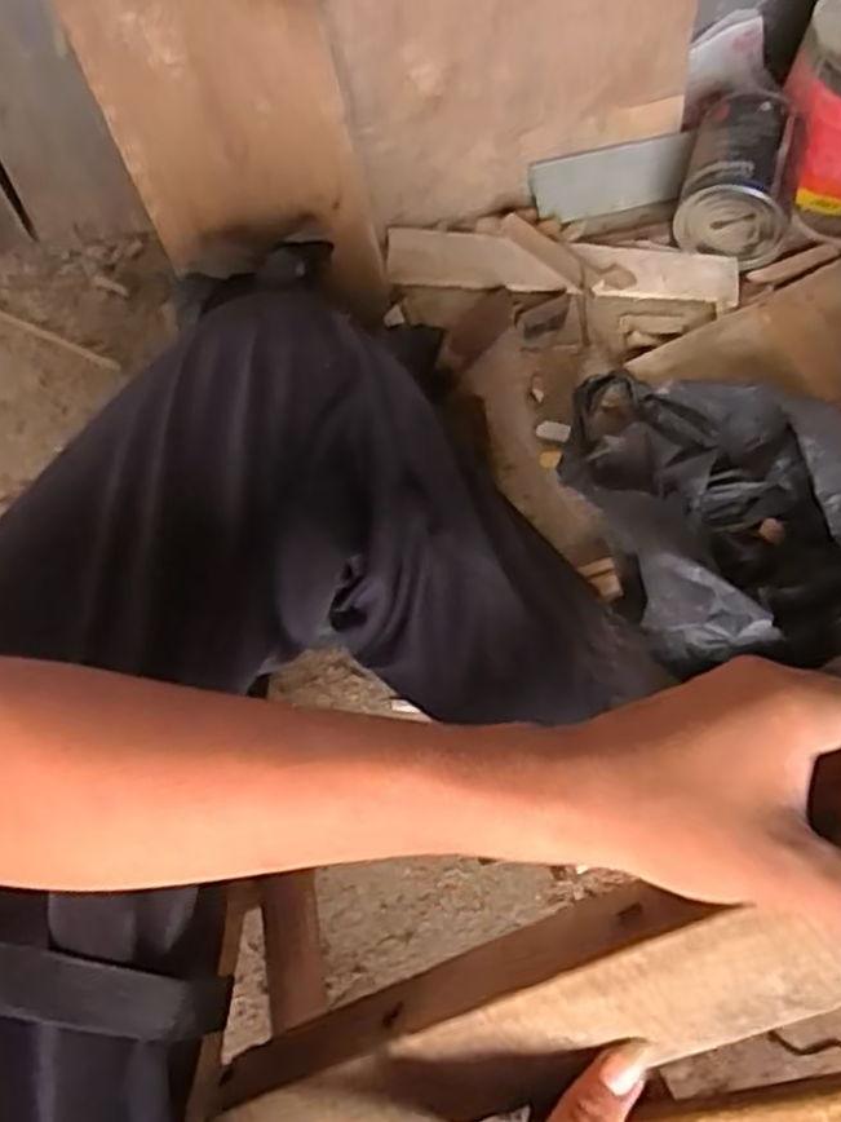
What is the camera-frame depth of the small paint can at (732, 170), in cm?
89.5
